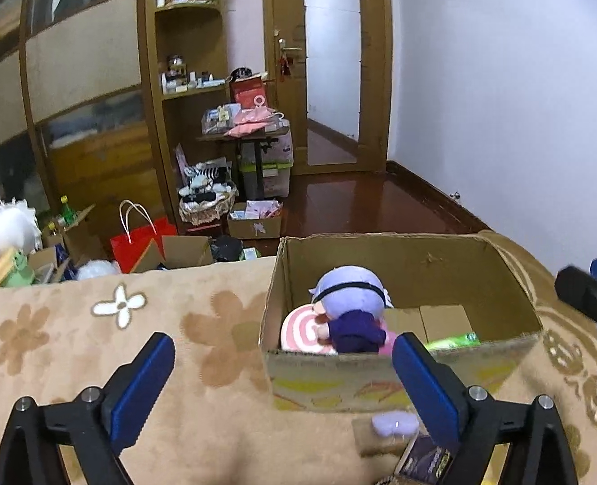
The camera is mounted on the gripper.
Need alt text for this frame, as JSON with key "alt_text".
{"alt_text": "Gripper jaws over a beige floral blanket, facing an open cardboard box with a purple-haired doll inside, with shelves and a door in the background"}
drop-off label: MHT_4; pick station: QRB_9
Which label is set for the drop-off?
The drop-off label is MHT_4.
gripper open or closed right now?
Open, jaws apart
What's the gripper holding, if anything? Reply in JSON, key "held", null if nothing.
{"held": null}
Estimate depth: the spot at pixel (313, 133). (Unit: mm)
approximately 1948 mm
